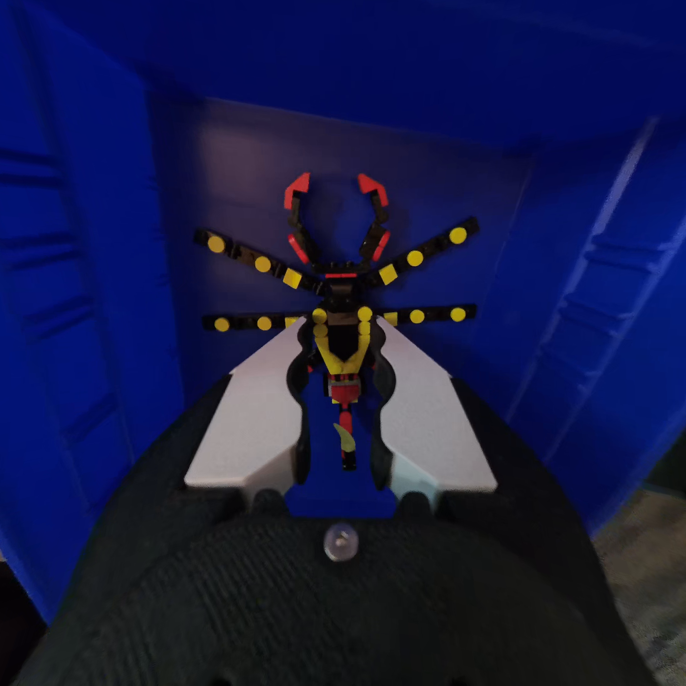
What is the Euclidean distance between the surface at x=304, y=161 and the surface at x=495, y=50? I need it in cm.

8.7 centimetres.

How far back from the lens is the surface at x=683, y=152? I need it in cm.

8.7 centimetres.

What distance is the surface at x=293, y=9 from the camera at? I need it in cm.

7.2 centimetres.

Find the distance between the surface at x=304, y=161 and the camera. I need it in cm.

13.9 centimetres.

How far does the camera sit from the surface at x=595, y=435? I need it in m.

0.107 metres.

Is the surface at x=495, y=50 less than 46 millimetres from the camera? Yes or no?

No.

